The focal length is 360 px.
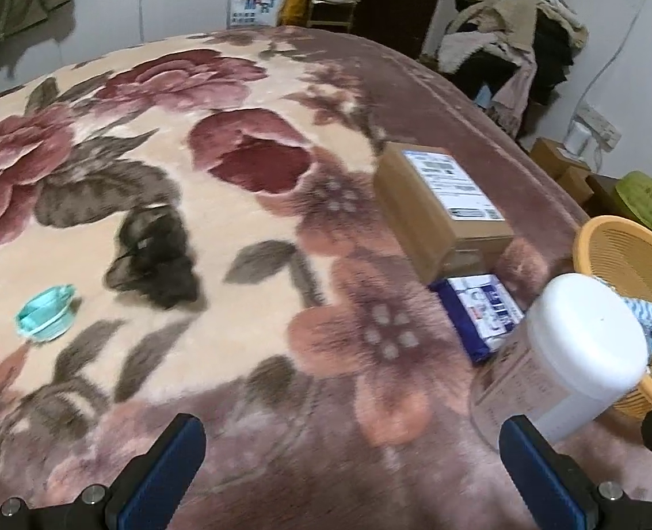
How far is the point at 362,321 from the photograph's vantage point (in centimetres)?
31.6

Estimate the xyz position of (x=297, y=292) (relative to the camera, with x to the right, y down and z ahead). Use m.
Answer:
(-0.027, 0.026, 0.336)

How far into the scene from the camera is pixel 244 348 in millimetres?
296

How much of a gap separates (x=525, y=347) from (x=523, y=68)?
4.972ft

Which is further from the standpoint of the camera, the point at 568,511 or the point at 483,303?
the point at 483,303

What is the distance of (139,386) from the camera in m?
0.26

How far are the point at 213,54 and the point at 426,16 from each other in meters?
2.02

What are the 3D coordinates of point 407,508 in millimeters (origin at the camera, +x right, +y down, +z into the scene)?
(59, 181, 215)

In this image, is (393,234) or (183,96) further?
(183,96)

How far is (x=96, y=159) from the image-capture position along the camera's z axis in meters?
0.47

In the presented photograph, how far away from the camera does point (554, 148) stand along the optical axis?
1301mm

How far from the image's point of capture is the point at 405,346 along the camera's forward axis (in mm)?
303

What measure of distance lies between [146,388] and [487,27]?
178.5 cm

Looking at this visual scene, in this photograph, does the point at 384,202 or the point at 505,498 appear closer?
the point at 505,498

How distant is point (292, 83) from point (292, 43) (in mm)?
350

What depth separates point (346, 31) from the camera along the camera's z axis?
1.52 metres

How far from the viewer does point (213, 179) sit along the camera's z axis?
41.9 cm

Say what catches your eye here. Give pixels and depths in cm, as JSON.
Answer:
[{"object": "blanket", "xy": [243, 107], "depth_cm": 56.7}]
